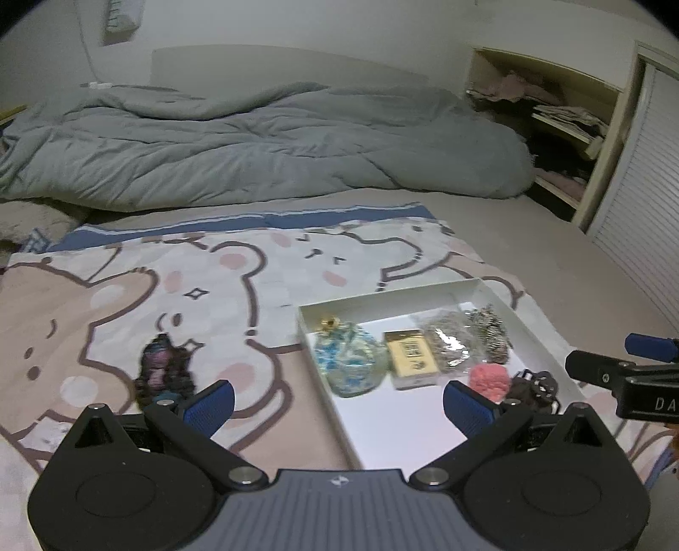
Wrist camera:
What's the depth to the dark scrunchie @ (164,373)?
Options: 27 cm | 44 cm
27 cm
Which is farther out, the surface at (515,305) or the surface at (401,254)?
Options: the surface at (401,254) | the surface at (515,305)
the surface at (401,254)
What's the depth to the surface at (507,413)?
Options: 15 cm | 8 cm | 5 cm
8 cm
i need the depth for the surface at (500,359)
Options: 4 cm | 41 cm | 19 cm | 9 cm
41 cm
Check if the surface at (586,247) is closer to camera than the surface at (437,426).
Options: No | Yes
No
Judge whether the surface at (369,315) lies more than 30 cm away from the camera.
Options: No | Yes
Yes
